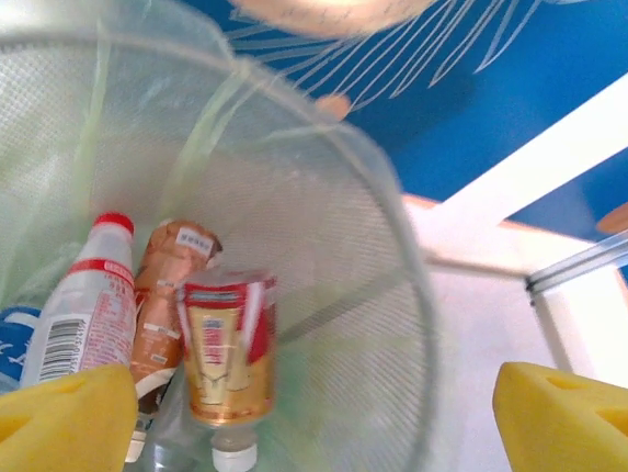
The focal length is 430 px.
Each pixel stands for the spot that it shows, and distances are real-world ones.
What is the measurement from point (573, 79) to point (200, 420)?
1.362 feet

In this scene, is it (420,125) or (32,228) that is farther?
(420,125)

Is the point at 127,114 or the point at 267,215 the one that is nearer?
the point at 127,114

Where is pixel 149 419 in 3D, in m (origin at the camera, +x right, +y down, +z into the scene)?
(-0.110, 0.122, 0.287)

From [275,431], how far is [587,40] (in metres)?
0.391

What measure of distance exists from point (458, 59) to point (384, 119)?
0.083 metres

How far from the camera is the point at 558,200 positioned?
590 mm

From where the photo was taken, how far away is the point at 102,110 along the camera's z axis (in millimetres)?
237

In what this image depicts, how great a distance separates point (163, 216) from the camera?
0.338 m

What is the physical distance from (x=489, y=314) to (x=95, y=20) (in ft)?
2.256

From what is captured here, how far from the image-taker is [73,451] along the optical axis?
7.2 cm

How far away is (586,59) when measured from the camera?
0.366 meters

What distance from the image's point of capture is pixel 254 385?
26.4 cm

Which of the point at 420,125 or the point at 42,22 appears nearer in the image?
the point at 42,22

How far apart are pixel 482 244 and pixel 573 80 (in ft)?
1.110

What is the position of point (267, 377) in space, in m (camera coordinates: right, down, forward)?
(-0.029, 0.088, 0.272)

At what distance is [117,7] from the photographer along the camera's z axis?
207 mm

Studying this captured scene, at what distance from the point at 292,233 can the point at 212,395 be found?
11.4cm

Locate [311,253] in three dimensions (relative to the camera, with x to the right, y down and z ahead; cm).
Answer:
(-0.2, 1.1, 29.0)

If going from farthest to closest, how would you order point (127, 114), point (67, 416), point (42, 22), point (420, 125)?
point (420, 125) > point (127, 114) > point (42, 22) > point (67, 416)

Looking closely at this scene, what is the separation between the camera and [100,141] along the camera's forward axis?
257mm

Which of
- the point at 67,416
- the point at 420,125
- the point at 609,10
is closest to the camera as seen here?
the point at 67,416

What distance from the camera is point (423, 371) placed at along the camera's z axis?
0.707ft
